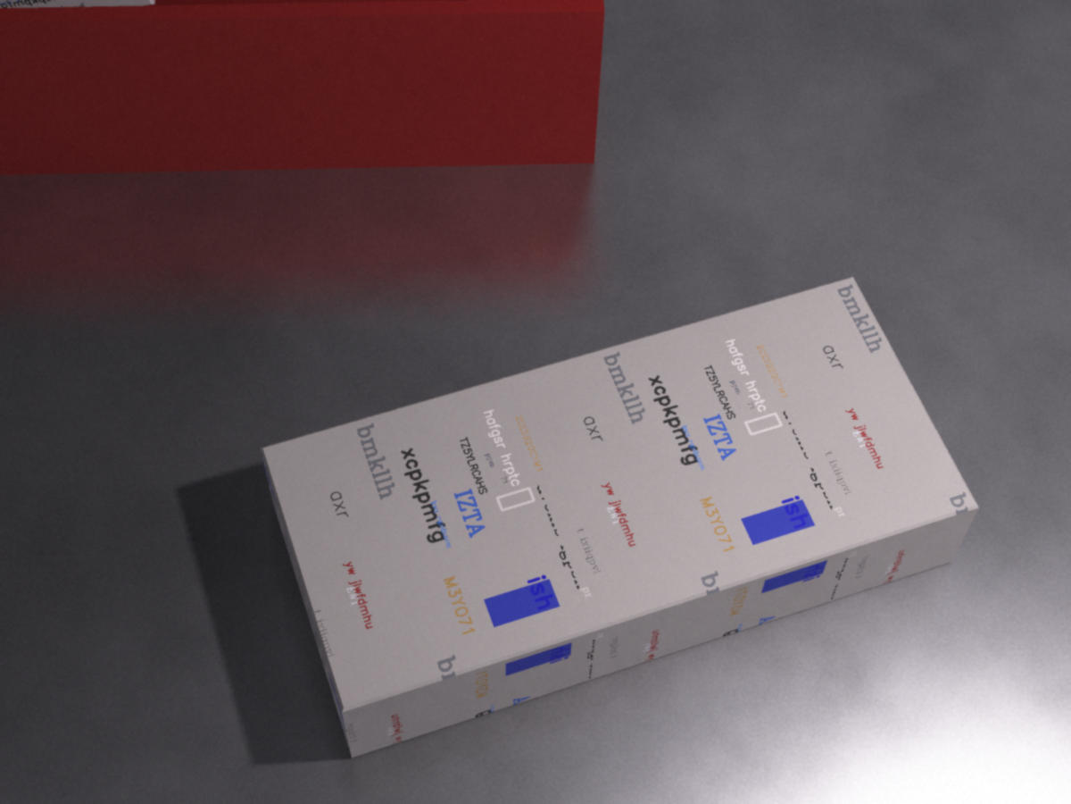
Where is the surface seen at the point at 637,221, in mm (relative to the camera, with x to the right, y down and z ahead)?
(35, -62, 596)

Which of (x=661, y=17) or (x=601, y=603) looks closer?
(x=601, y=603)

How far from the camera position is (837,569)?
19.75 inches

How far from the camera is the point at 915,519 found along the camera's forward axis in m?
0.496

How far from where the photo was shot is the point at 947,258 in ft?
1.936

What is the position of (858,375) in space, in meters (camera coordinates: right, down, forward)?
(0.097, -0.008, 0.521)

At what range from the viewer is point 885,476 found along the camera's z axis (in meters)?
0.503

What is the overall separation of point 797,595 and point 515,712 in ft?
0.293

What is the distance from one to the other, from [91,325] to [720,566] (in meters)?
0.227

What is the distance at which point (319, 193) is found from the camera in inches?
23.65

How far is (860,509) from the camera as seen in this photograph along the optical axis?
498mm

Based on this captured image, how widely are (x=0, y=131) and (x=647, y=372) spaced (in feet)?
0.780

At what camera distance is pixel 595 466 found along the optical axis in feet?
1.652

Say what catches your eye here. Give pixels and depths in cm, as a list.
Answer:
- box [610, 510]: 49.6 cm

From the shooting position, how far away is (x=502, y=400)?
20.27 inches

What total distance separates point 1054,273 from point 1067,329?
0.023m

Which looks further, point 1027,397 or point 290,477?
point 1027,397

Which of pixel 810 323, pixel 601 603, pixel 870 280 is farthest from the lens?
pixel 870 280
